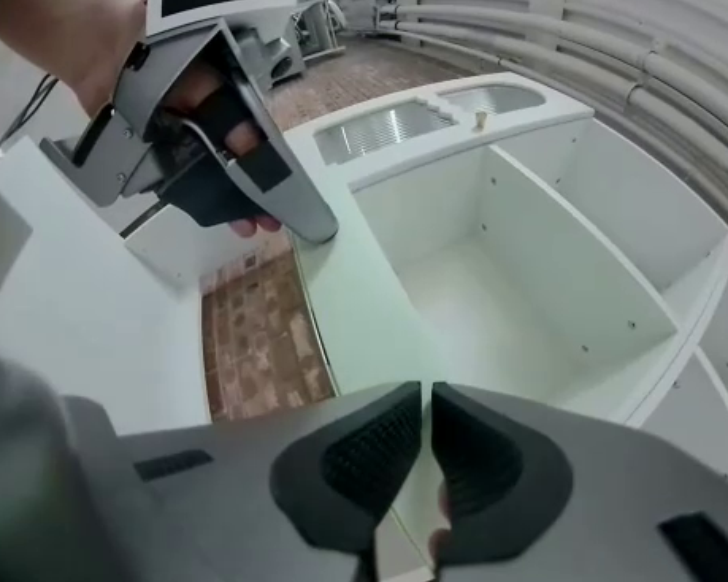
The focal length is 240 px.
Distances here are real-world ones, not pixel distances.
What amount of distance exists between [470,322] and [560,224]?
0.252 meters

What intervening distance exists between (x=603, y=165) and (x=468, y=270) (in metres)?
0.413

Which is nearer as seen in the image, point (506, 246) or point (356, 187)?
point (356, 187)

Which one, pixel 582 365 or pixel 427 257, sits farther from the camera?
pixel 427 257

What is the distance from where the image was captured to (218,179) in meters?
0.138

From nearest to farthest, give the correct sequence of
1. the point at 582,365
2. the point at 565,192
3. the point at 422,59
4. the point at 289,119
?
the point at 582,365
the point at 565,192
the point at 289,119
the point at 422,59

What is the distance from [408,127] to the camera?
37.4 centimetres

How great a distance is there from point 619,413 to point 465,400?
0.193 meters

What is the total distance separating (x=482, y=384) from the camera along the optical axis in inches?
14.98

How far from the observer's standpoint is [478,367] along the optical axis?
0.396 metres

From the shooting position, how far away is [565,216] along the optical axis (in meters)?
0.230

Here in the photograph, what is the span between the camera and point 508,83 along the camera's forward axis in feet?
1.300

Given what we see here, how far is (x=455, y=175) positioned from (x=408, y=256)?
20.0 cm

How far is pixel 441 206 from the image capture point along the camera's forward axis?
0.409 m

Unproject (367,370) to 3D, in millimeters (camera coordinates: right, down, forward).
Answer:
(1, 42, 127)

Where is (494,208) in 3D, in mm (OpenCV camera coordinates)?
(238, -154, 384)

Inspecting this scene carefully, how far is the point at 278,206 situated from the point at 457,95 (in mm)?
542

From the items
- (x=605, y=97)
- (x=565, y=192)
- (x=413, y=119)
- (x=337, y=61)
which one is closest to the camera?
(x=413, y=119)

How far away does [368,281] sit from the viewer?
0.143 meters

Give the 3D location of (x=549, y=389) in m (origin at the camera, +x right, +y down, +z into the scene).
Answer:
(0.318, 0.188, 0.333)

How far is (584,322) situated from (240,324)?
0.807 meters

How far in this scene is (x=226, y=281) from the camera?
78.0cm

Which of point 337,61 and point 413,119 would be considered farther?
point 337,61
